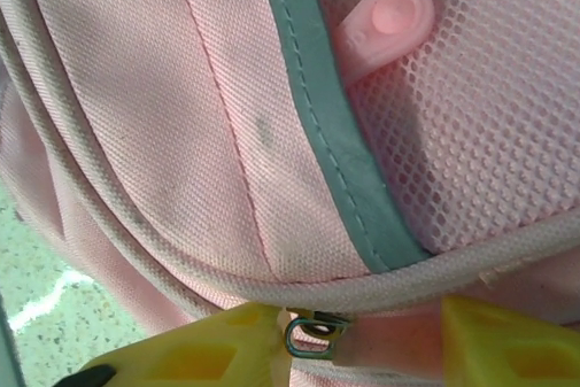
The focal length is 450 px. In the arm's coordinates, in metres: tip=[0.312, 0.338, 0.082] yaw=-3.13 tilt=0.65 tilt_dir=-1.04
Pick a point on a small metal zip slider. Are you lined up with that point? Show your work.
Small metal zip slider: at (325, 326)
Going straight down, the gripper lands at: (365, 317)
Error right in the image ≈ -0.005 m
Error up in the image ≈ 0.000 m
Image right, in the arm's axes = (cos(yaw), sin(yaw)) = (cos(-3.13), sin(-3.13)) = (-1.000, -0.012)
Image up, in the arm's axes = (-sin(yaw), cos(yaw)) = (0.012, -1.000)
Move = error right × image right + error up × image up = -0.005 × (-1.000, -0.012) + 0.000 × (0.012, -1.000) = (0.005, 0.000) m
Goal = tip + move = (0.312, 0.338) + (0.005, 0.000) = (0.317, 0.338) m
Length of the move = √(0.005² + 0.000²) = 0.005 m
Lined up (within 0.02 m)? 0.005 < 0.02, so yes
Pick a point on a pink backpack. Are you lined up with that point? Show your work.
Pink backpack: at (530, 165)
Going straight down, the gripper lands at: (365, 317)
Error right in the image ≈ 0.033 m
Error up in the image ≈ 0.030 m
Image right, in the arm's axes = (cos(yaw), sin(yaw)) = (cos(-3.13), sin(-3.13)) = (-1.000, -0.012)
Image up, in the arm's axes = (-sin(yaw), cos(yaw)) = (0.012, -1.000)
Move = error right × image right + error up × image up = 0.033 × (-1.000, -0.012) + 0.030 × (0.012, -1.000) = (-0.033, -0.030) m
Goal = tip + move = (0.312, 0.338) + (-0.033, -0.030) = (0.279, 0.308) m
Length of the move = √((-0.033)² + (-0.030)²) = 0.045 m
Lined up (within 0.02 m)? 0.045 ≥ 0.02, so no
